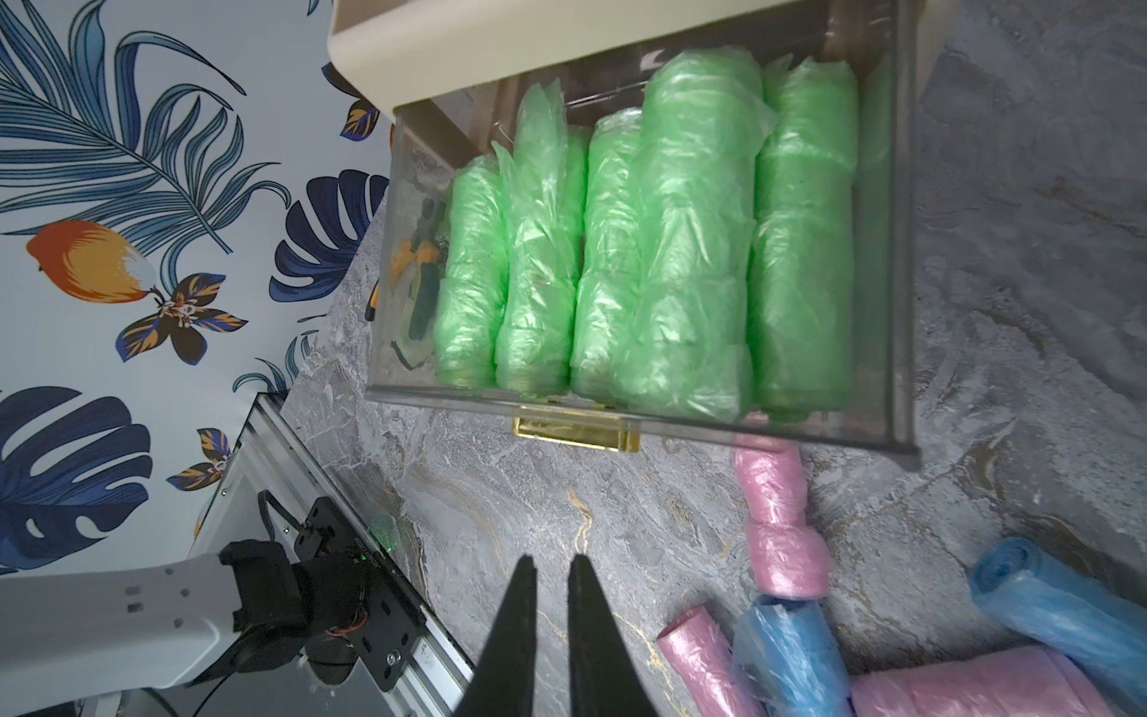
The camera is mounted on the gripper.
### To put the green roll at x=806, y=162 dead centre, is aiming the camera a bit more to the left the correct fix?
no

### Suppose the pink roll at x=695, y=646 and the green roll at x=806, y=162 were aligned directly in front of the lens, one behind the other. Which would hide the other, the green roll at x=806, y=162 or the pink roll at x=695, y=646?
the green roll

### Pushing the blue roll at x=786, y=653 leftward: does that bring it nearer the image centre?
yes

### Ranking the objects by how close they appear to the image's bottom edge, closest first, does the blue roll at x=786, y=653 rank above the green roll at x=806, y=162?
yes

